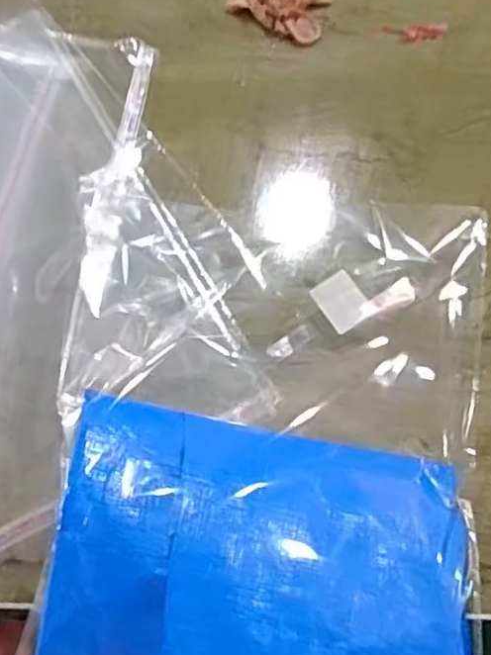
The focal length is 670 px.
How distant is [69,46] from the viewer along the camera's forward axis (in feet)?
1.95

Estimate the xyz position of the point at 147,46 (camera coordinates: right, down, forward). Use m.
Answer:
(-0.086, -0.246, 0.595)

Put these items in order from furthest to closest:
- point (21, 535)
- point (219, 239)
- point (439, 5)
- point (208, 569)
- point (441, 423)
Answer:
point (439, 5), point (219, 239), point (441, 423), point (21, 535), point (208, 569)

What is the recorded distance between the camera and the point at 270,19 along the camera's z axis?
0.61 metres

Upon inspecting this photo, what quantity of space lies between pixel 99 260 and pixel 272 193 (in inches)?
5.79

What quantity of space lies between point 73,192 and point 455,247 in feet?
0.94

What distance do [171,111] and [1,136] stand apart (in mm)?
141

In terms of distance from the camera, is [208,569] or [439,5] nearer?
[208,569]

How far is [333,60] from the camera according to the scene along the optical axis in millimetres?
602

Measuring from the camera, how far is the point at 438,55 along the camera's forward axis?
609 millimetres

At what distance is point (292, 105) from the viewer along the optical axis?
574mm

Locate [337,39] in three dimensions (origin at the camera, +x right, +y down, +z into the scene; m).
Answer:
(0.081, -0.258, 0.614)

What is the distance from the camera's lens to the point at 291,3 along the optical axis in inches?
24.08

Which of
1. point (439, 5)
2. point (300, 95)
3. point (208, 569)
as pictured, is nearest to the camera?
point (208, 569)

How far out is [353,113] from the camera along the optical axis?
575mm

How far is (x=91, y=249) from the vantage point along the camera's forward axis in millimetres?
497

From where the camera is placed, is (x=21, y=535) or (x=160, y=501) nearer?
(x=160, y=501)

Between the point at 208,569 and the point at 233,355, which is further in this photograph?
the point at 233,355

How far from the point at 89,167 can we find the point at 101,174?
0.038ft

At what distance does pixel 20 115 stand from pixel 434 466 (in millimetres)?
424

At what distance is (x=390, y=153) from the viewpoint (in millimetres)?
561

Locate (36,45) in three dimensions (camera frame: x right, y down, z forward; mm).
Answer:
(-183, -247, 591)
